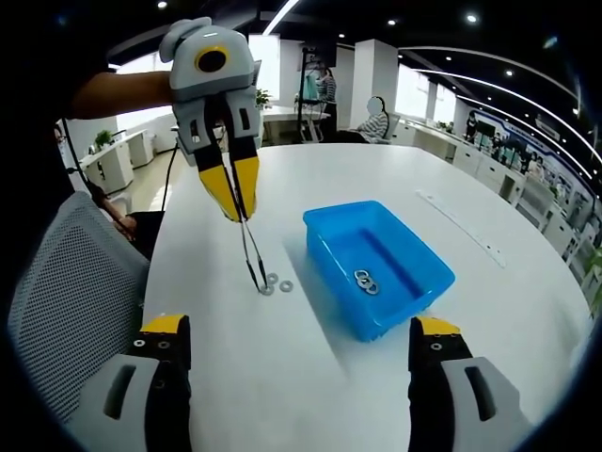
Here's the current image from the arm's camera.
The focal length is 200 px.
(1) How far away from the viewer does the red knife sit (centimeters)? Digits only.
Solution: not visible
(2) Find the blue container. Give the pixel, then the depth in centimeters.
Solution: column 376, row 260, 25.7 cm
